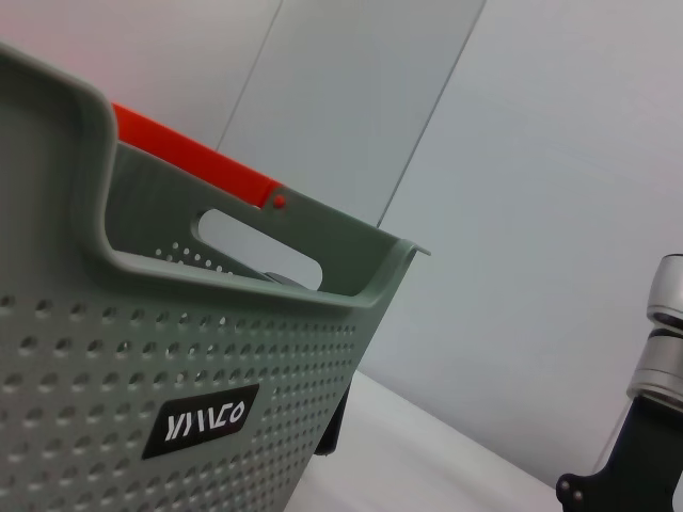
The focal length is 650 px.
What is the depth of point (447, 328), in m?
0.855
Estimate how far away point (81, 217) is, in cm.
14.8
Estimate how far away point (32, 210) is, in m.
0.143
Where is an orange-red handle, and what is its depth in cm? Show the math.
Pixel: (141, 132)
Endpoints: (183, 170), (197, 142)
Apparent size = √((197 - 183)² + (170 - 142)²) = 31 px
Actual size ≈ 2.2 cm
Depth = focal length · actual size / apparent size = 650 · 2.2 / 31 = 46.1 cm
